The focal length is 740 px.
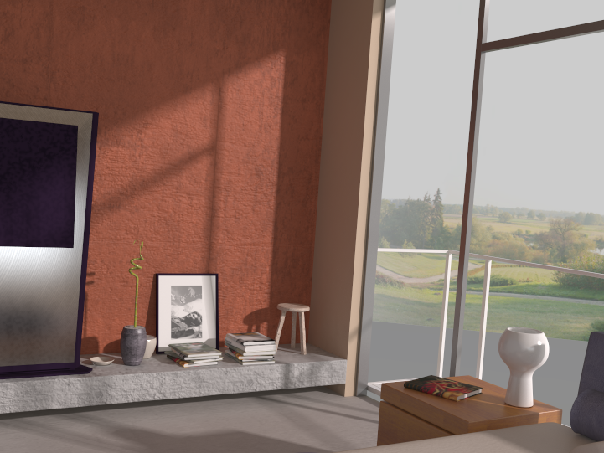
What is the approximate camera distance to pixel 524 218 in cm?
2140

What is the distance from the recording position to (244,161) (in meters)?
5.47

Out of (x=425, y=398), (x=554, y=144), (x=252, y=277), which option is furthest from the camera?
(x=554, y=144)

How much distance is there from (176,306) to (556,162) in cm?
1810

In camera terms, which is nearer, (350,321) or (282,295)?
(350,321)

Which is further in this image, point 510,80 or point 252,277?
point 510,80

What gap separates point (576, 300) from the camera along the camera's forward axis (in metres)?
21.2

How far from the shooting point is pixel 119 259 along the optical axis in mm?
5077

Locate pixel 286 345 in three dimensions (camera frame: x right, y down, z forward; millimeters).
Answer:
(-115, 914, 5707)

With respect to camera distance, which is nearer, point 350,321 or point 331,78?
point 350,321

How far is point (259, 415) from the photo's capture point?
4792mm

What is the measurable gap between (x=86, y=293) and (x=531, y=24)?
62.7 ft

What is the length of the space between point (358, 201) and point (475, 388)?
2082 millimetres

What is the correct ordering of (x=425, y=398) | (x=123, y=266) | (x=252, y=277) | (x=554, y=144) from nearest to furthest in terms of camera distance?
(x=425, y=398)
(x=123, y=266)
(x=252, y=277)
(x=554, y=144)

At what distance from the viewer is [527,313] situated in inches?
846

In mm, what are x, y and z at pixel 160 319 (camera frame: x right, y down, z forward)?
(-980, 645, 5178)

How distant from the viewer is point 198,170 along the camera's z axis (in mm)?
5302

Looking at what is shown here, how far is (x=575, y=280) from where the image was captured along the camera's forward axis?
21.2 m

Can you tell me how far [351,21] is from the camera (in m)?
5.46

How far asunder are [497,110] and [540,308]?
5890 millimetres

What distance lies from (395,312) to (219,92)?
57.6ft

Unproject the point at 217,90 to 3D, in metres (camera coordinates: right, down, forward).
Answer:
(-0.60, -0.97, 5.32)

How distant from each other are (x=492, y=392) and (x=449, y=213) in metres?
18.6
